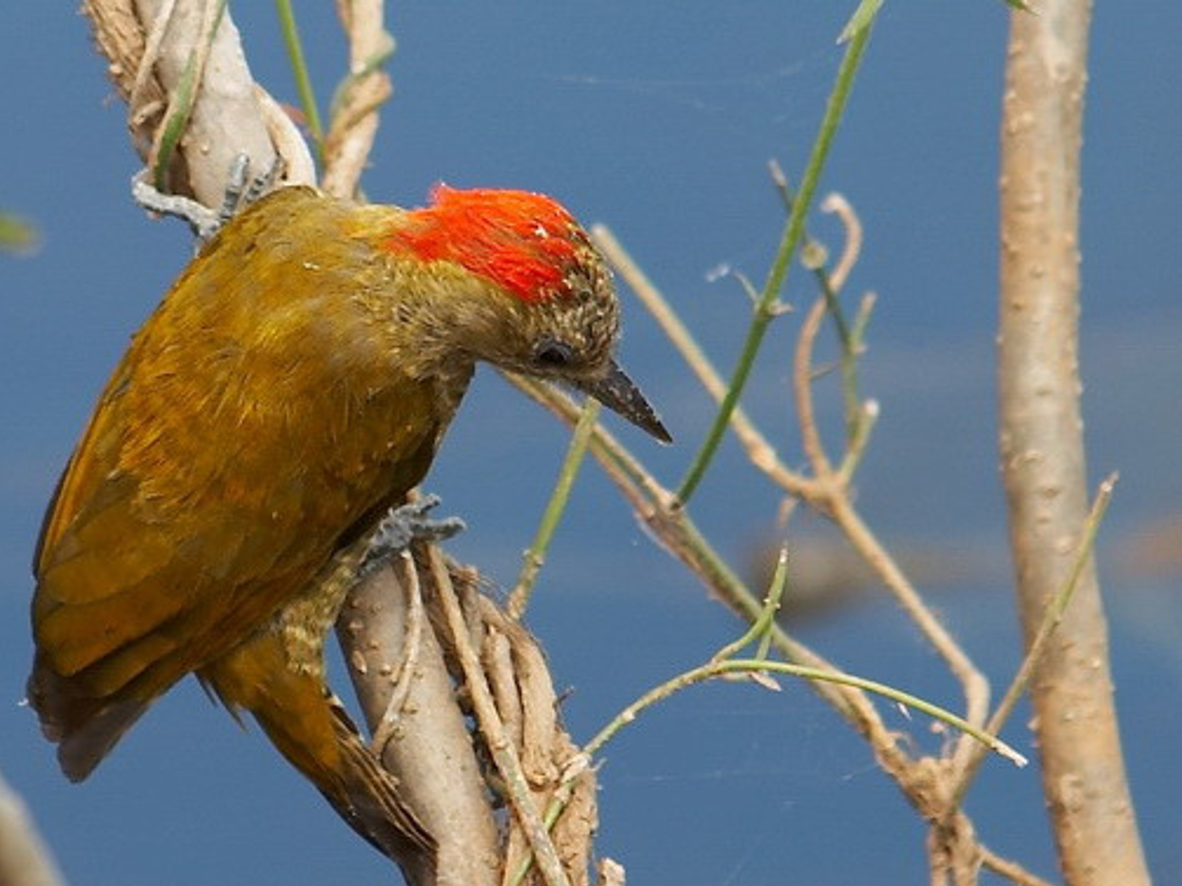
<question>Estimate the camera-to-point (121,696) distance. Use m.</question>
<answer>0.406 m</answer>
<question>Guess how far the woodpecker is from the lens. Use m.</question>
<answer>0.410 m</answer>
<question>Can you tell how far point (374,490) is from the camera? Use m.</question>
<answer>0.411 m</answer>
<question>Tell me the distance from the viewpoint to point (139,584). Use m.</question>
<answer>0.402 m</answer>
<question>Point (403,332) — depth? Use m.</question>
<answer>0.417 m</answer>
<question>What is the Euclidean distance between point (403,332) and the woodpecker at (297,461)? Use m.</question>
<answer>0.024 m</answer>
